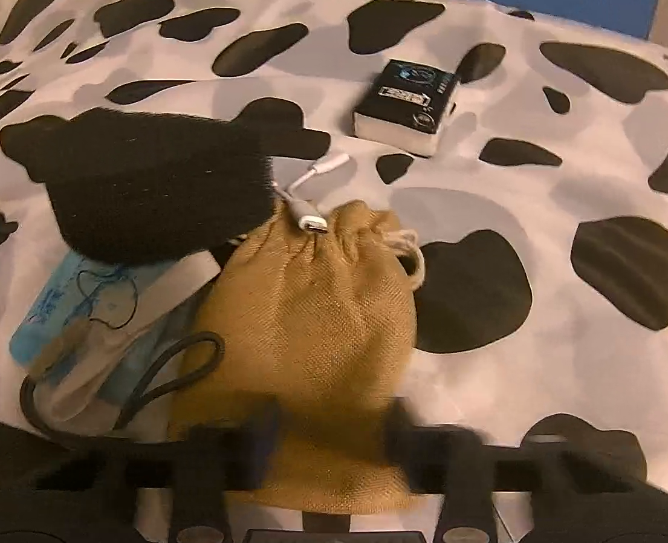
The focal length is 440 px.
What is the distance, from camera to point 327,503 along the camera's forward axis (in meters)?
0.123

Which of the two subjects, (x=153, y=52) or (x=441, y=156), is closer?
(x=441, y=156)

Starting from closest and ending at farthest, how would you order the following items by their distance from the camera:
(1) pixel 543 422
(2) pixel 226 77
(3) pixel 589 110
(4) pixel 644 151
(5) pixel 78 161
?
(1) pixel 543 422, (5) pixel 78 161, (4) pixel 644 151, (3) pixel 589 110, (2) pixel 226 77

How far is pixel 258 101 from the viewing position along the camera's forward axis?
0.288 metres

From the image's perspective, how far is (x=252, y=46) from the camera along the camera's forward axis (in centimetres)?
32.8

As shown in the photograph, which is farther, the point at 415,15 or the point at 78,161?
the point at 415,15

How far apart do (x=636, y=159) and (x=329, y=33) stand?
24.9 cm

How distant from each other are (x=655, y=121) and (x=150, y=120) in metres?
0.308

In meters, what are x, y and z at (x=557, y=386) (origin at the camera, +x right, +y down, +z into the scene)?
(0.086, 0.043, 0.154)

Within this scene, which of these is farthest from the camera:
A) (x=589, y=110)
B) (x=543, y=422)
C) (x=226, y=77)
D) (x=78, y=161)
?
(x=226, y=77)

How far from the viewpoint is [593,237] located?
203mm

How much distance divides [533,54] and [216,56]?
24.4 cm

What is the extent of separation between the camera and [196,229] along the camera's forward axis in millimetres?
179

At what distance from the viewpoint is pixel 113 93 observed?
0.287m

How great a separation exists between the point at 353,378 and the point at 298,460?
31mm

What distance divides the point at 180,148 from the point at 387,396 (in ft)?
0.400

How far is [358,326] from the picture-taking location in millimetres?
152

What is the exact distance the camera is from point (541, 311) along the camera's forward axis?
17.9 centimetres

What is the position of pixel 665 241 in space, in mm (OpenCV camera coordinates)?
(177, -19, 196)

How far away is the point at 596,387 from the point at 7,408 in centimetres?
24.6

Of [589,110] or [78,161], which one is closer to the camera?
[78,161]

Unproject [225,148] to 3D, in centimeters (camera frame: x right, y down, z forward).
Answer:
(-4.3, -4.9, 17.1)

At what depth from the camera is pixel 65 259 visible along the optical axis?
0.633 ft
